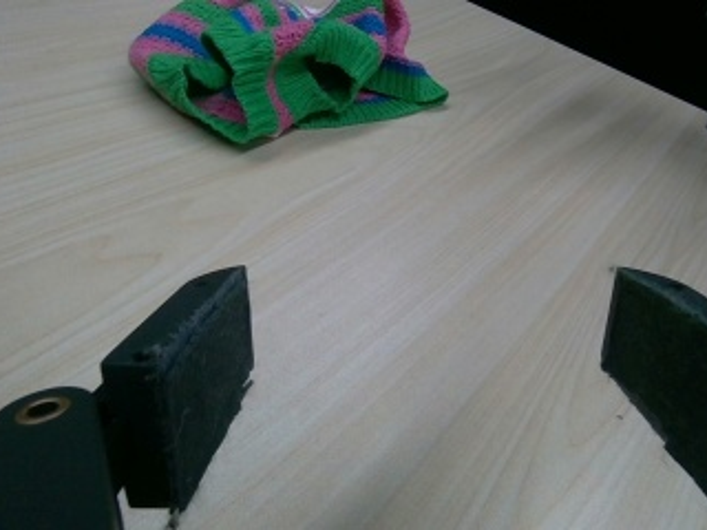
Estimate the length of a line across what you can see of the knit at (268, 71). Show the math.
Real size ~ 17.4 cm
Edges: (138, 71), (425, 71)
Apparent size = 425 - 138 = 287 px
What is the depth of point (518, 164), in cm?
30.4
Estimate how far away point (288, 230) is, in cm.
22.2
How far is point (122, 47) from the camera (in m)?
0.307
